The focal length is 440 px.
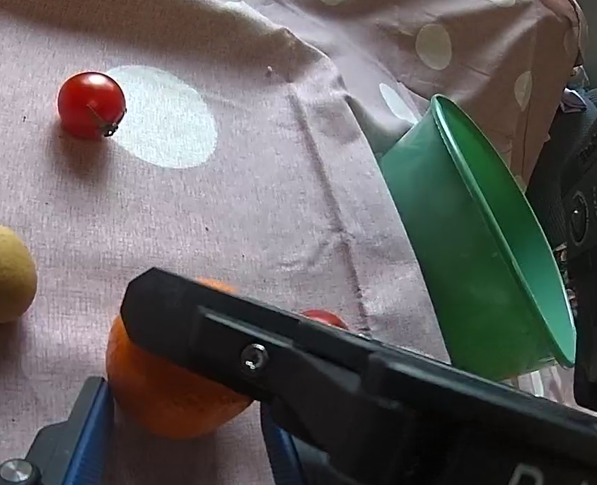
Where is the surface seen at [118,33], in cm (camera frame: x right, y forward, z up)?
(-9.1, 20.3, 11.7)

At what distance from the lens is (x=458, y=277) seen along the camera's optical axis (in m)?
0.218

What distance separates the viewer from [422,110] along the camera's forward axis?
21.28 inches

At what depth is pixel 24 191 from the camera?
0.130 meters

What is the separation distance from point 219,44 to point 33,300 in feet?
0.633

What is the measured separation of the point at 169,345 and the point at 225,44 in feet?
0.704

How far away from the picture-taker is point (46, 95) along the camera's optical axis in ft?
0.513

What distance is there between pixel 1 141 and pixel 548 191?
850mm

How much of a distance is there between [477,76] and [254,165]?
1.707 feet

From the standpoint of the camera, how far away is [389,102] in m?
0.448

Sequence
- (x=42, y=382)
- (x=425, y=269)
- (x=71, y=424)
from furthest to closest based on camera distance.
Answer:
(x=425, y=269) → (x=42, y=382) → (x=71, y=424)

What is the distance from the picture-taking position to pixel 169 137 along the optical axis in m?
0.195

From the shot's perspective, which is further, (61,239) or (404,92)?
(404,92)

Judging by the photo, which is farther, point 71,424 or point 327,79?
point 327,79

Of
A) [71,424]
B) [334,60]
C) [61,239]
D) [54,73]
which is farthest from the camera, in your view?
[334,60]

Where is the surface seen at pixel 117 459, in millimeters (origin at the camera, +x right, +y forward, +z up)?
(-51, 108, -64)

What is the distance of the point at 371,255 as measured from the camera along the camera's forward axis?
220 mm

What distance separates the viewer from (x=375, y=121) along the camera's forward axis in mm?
310

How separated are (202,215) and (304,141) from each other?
0.296ft

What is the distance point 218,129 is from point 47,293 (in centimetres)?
13.2

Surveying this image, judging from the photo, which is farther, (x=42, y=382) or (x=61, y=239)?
(x=61, y=239)

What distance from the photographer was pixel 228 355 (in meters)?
0.081

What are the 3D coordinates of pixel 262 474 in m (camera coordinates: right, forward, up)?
(-0.010, 0.139, -0.082)
